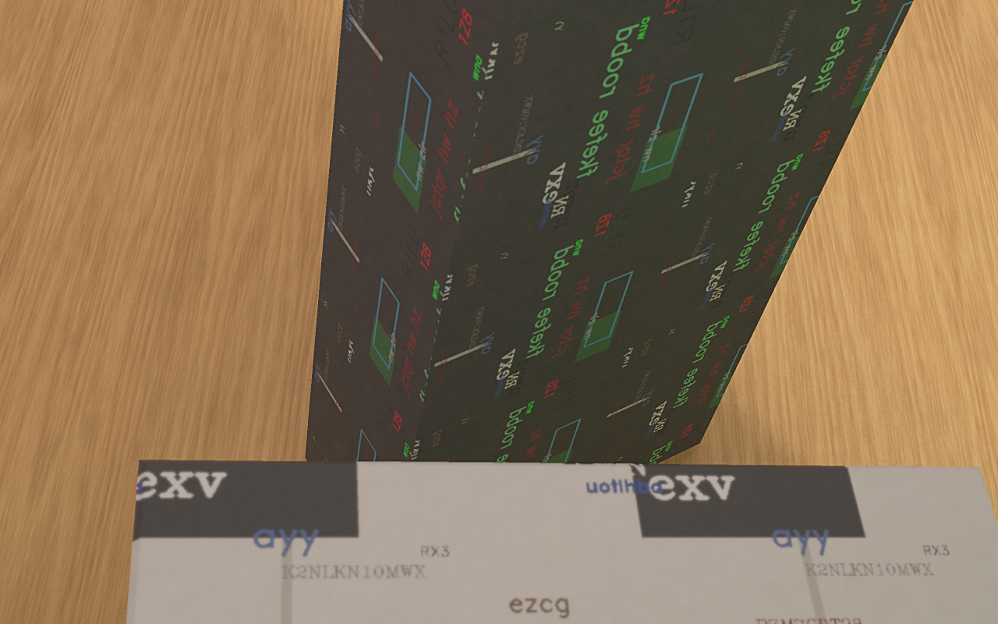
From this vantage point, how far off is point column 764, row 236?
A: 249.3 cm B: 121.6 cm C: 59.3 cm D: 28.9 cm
D
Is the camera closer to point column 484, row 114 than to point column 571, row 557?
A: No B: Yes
A
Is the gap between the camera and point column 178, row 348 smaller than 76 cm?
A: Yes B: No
A
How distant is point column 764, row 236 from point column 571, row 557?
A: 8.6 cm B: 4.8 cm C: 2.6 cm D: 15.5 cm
D
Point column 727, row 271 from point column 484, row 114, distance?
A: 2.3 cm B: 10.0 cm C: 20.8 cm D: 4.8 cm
B
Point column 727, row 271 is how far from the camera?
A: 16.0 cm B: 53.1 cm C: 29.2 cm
C
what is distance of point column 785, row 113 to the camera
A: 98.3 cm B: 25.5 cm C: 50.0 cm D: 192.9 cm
B
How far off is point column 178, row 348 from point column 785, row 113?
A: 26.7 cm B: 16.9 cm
B
